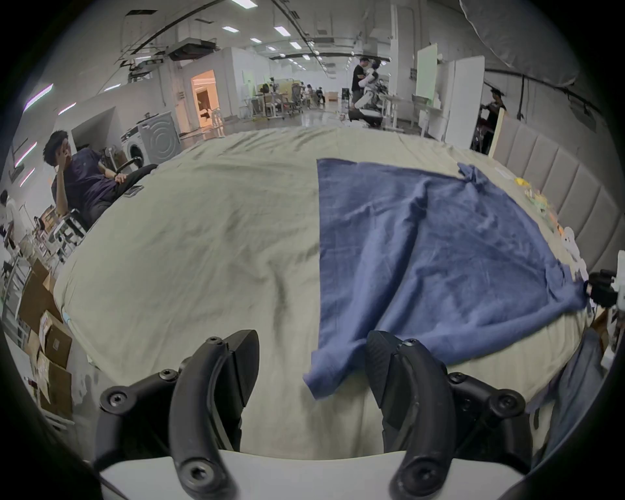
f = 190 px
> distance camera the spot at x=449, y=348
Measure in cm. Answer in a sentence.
The spot at x=449, y=348 appears at a camera distance of 13.4 cm.
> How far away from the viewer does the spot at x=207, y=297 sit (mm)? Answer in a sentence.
Along the camera's viewing axis, the spot at x=207, y=297 is 187 mm out.
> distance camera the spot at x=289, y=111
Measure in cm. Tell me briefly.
The spot at x=289, y=111 is at a depth of 461.8 cm.
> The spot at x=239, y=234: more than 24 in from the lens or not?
No
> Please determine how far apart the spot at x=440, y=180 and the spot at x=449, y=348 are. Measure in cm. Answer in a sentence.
The actual distance between the spot at x=440, y=180 and the spot at x=449, y=348 is close to 42.4 cm.
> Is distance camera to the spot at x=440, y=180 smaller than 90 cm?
Yes
